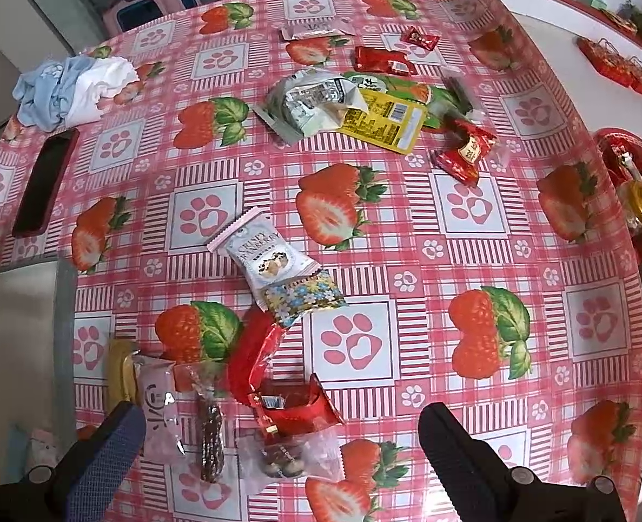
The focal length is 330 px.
(1) does the spot at pixel x=225, y=33 sit closer to the lens than the white cranberry bag located at x=265, y=258 does
Solution: No.
(2) Measure how much further back the spot at pixel x=106, y=224 is relative to the spot at pixel x=91, y=349.
Solution: Close to 4.2 centimetres.
(3) What's nearer the camera in this picture, the spot at pixel x=57, y=265 or the spot at pixel x=93, y=123?
Solution: the spot at pixel x=57, y=265
(4) Estimate depth: the spot at pixel x=232, y=101.
Solution: I'd estimate 35.2 centimetres.
(5) i need the depth for the spot at pixel x=443, y=106
Solution: 33.3 centimetres, roughly.
(6) how far the spot at pixel x=57, y=265 from the white cranberry bag located at x=265, y=258
Solution: ~22.5 centimetres
